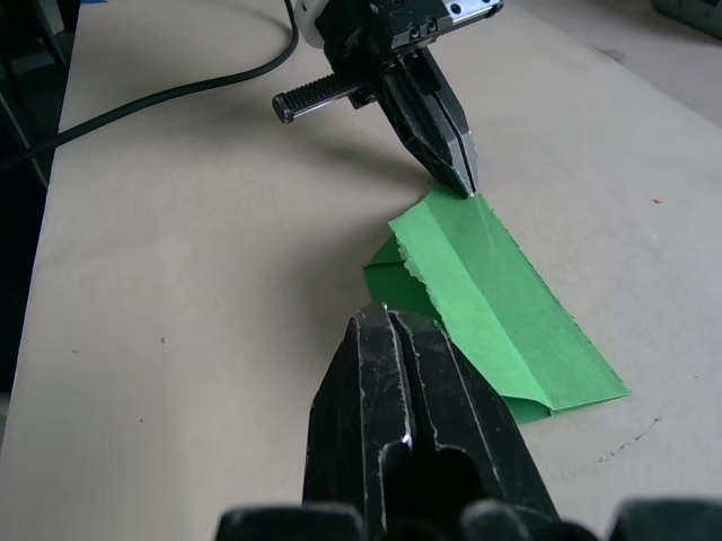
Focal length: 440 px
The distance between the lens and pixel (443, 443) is 2.3 in.
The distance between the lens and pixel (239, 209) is 8.7 in.
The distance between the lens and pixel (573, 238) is 8.3 in.
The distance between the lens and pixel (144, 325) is 6.8 in.
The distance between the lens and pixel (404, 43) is 7.7 in.
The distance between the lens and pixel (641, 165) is 10.2 in.
